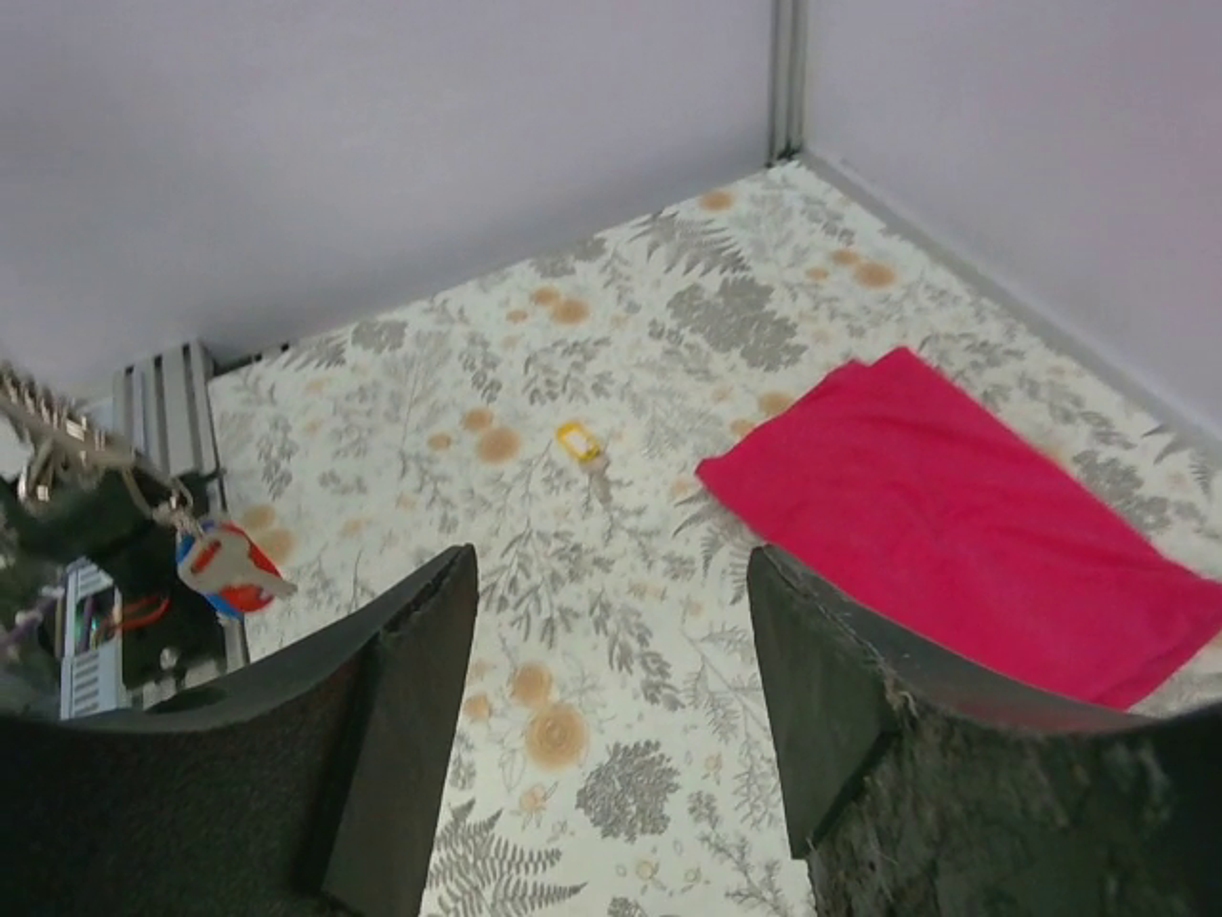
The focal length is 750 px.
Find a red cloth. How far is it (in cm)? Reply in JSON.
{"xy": [888, 482], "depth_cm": 55.2}
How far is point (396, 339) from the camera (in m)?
0.759
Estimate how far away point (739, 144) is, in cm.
92.2
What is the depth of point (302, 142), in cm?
71.2
